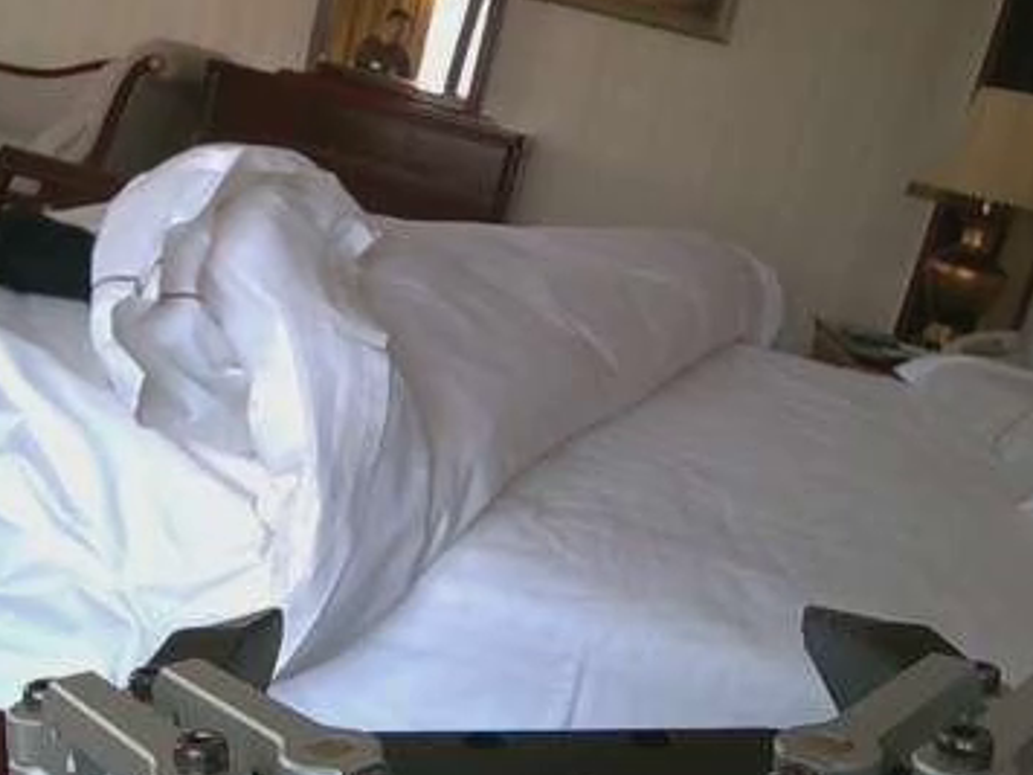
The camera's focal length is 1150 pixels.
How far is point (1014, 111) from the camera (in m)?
2.97
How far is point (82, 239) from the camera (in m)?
1.28
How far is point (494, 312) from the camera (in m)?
1.34
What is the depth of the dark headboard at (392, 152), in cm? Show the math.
Actual size ≈ 113.4 cm
Edge pixels: (210, 87), (510, 195)
Size in the image = sqrt((510 - 210)^2 + (195 - 87)^2) = 319 px
Distance from the camera = focal length * actual size / size in the image = 1150 * 113.4 / 319 = 408.8 cm
